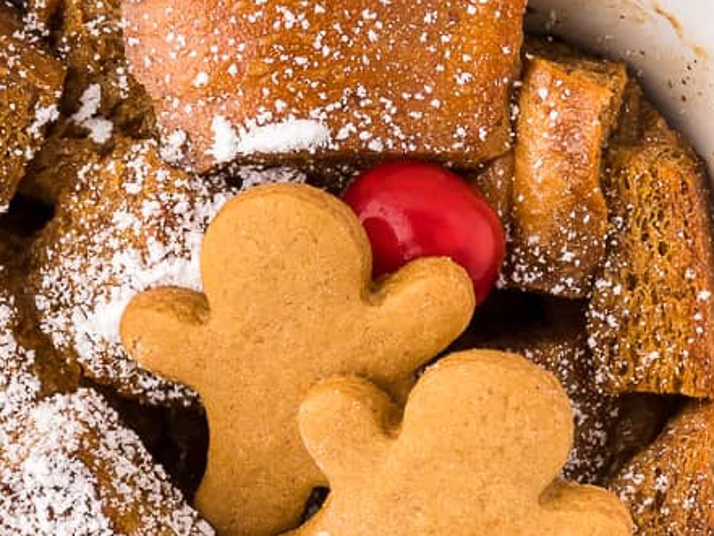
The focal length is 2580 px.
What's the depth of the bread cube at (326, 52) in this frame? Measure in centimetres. 26.1
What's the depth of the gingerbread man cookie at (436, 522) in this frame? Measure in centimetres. 25.6
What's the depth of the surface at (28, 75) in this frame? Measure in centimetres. 26.9
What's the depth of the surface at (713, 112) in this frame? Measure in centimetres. 27.5
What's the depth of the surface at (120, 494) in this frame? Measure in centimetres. 25.9
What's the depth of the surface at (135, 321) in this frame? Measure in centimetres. 26.1
